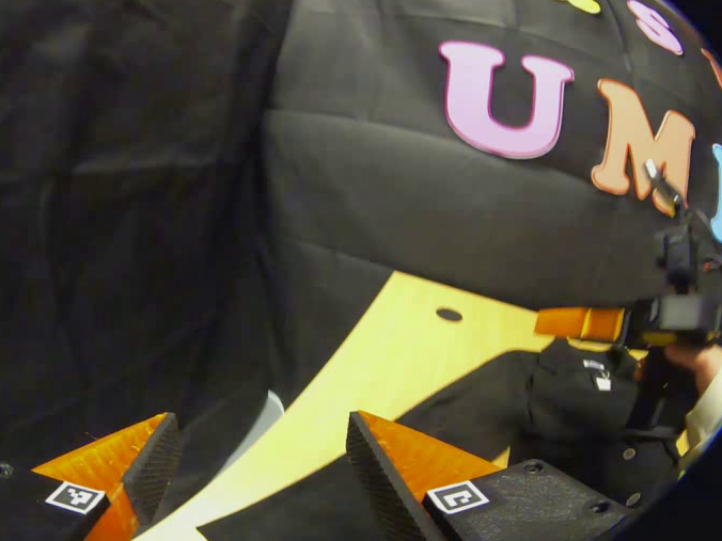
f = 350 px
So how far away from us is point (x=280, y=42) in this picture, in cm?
~71.8 centimetres

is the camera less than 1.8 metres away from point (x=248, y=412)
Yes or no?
yes

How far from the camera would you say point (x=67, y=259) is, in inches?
~11.3 inches

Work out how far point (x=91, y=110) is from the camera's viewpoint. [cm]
~26.5 centimetres

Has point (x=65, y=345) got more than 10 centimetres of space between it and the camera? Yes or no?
yes

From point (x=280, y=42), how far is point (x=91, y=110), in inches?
~26.9 inches

